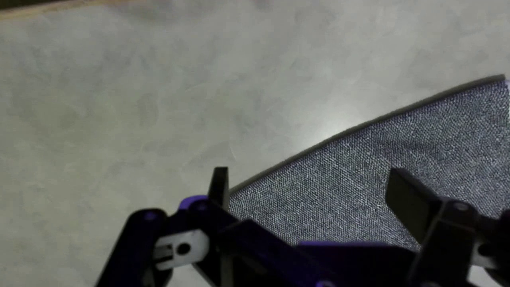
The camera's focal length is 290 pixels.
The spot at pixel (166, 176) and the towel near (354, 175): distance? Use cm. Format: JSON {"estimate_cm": 26.8}
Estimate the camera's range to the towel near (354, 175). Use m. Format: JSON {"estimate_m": 0.397}
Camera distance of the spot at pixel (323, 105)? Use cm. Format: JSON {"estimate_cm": 37.8}
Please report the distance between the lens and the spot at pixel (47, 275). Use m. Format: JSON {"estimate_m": 0.512}
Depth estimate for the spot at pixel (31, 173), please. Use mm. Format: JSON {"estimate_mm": 446}
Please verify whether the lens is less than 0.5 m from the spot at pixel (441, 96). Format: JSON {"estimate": true}
